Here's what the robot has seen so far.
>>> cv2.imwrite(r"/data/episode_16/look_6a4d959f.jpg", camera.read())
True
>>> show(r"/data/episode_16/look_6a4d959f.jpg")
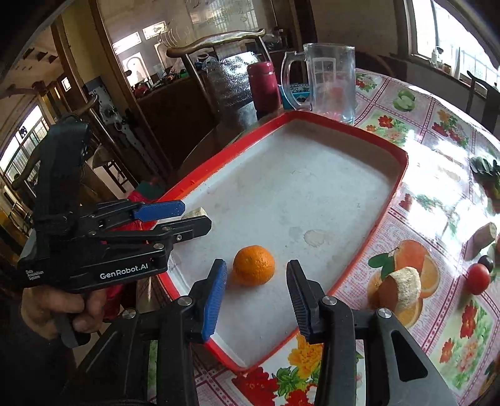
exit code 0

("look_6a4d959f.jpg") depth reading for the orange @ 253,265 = 0.145 m.
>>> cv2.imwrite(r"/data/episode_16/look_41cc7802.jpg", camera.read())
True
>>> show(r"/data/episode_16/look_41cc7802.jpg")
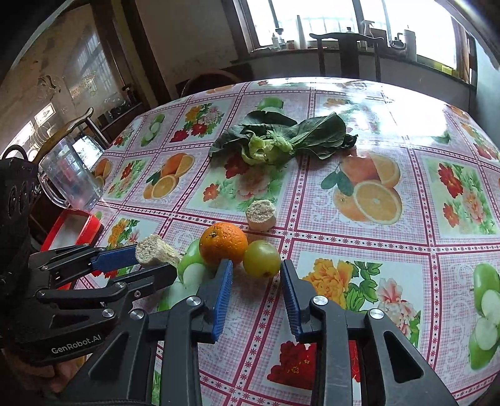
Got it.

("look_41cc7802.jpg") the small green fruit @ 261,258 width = 0.025 m.
